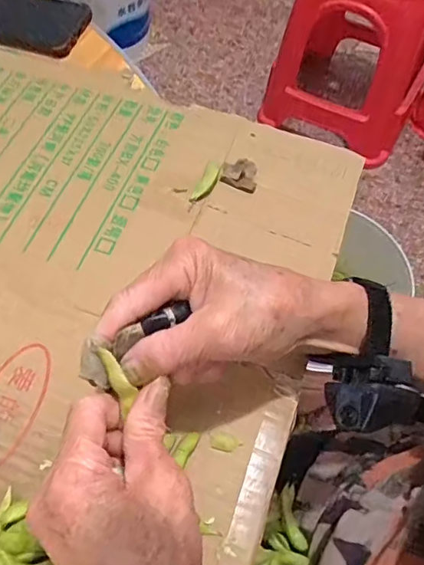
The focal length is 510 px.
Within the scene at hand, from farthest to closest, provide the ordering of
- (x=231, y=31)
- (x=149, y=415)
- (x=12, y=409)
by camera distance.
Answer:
(x=231, y=31) > (x=12, y=409) > (x=149, y=415)

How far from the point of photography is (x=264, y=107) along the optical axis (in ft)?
4.598

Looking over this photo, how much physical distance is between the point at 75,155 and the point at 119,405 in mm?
255

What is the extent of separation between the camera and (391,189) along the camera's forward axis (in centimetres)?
132.9

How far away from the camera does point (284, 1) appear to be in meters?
1.649

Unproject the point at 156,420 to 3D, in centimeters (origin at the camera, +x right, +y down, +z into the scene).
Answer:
(-2.9, 7.1, 25.8)

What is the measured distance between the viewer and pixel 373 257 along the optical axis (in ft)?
2.999

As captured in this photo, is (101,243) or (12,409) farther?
(101,243)

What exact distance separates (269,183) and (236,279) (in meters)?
0.192

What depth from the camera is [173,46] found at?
157.0 centimetres

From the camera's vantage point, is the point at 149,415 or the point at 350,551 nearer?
the point at 149,415

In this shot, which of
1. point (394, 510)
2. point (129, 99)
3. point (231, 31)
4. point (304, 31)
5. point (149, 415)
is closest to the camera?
point (149, 415)

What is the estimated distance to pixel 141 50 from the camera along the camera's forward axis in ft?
4.941

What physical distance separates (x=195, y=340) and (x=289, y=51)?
118.5 cm

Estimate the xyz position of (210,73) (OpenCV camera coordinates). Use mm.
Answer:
(-6, -620, 1524)

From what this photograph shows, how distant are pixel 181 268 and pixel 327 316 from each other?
3.56 inches

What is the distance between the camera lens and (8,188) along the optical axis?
1.381 feet

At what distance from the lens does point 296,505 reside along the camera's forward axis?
1.466ft

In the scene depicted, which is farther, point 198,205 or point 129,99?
point 129,99

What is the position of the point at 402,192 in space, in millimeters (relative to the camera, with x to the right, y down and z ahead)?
(493, -230, 1332)

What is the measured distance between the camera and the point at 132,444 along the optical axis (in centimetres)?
24.9

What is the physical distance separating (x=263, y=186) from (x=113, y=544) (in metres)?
0.309

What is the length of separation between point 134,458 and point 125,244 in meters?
0.191
